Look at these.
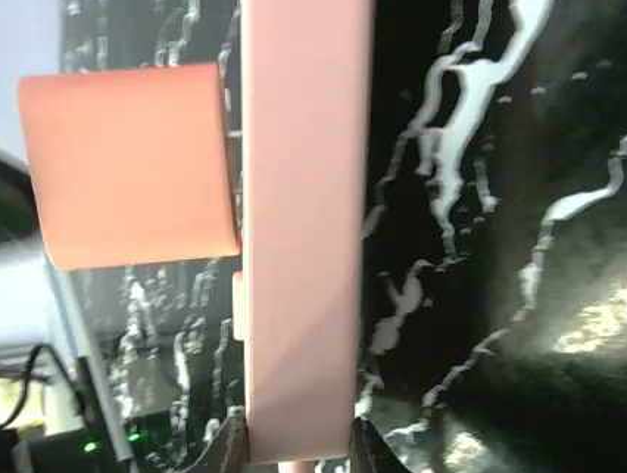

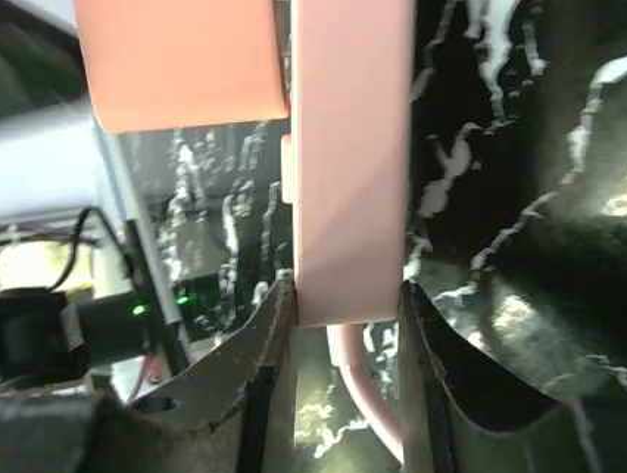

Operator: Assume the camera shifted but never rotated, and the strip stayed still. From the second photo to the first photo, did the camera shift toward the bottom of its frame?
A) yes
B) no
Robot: B
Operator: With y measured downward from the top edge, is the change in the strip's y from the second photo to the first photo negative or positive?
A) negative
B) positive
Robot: B
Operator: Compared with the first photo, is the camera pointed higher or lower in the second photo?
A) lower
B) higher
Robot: A
